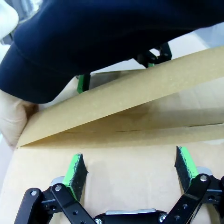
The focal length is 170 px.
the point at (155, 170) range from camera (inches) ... 5.4
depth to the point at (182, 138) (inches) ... 6.7
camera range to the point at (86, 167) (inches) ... 5.9
